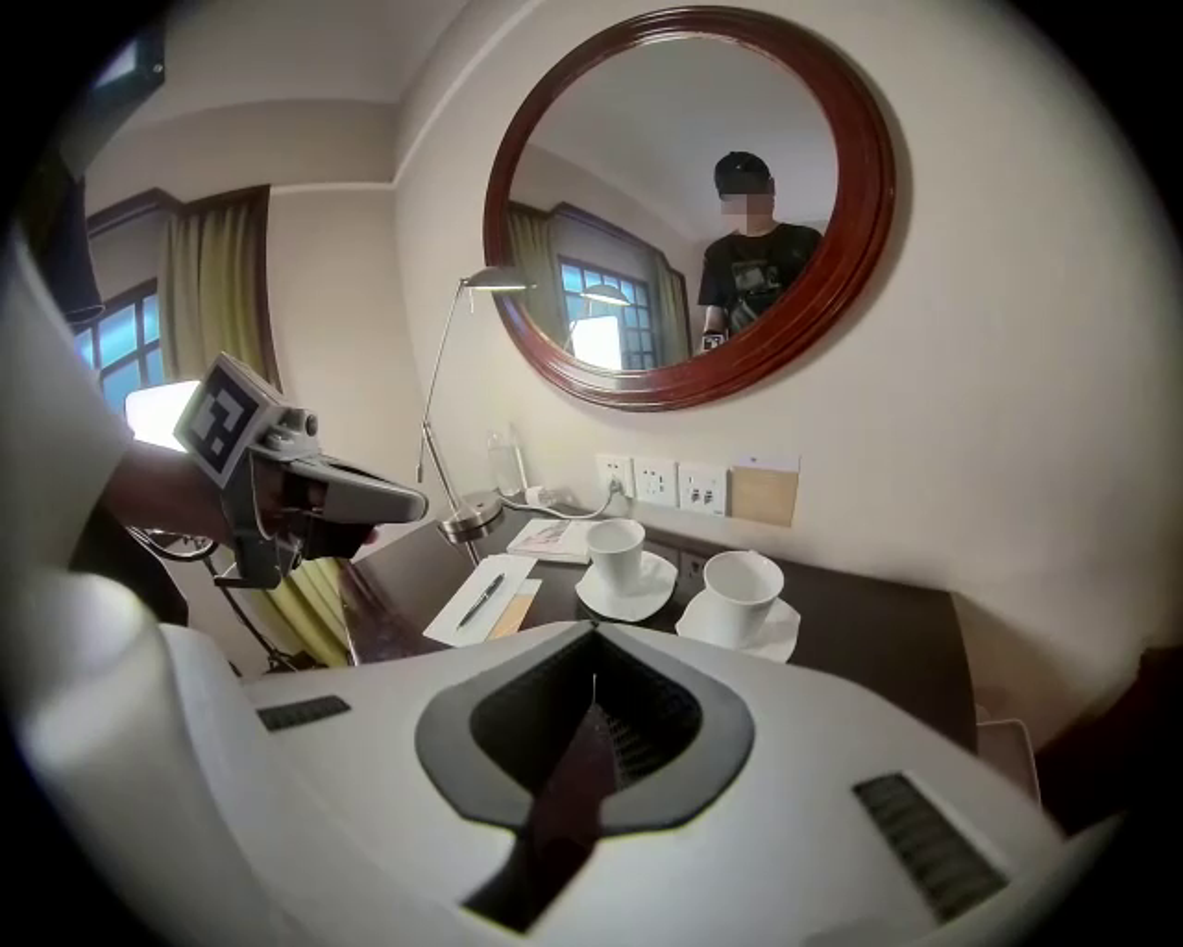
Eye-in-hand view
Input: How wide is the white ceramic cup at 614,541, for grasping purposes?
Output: about 6.2 cm
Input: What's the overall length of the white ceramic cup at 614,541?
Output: about 10.5 cm
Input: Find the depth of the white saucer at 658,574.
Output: about 41.6 cm
